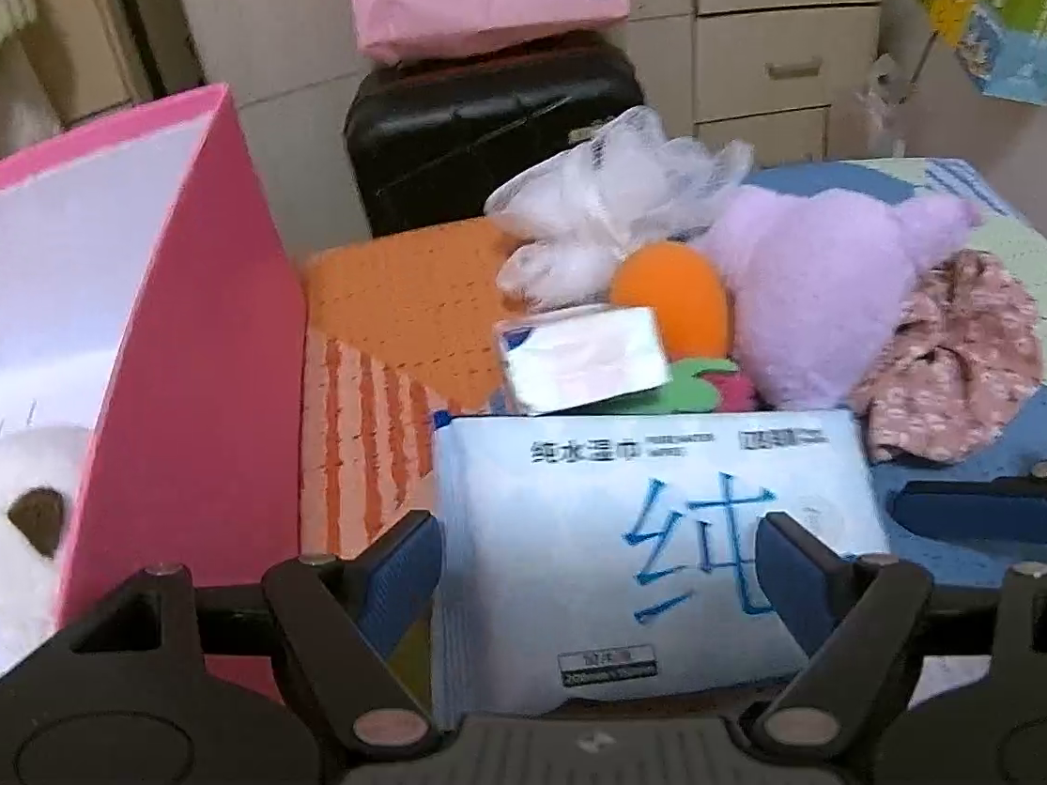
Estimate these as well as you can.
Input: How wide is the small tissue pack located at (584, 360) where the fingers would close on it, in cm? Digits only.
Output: 2.7
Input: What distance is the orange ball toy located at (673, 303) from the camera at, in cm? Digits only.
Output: 23.7
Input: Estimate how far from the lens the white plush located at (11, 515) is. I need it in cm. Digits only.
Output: 13.8
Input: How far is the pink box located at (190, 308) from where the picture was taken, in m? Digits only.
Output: 0.159
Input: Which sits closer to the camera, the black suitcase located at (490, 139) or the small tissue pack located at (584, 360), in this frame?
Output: small tissue pack
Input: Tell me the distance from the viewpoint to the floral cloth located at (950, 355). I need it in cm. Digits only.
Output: 21.9
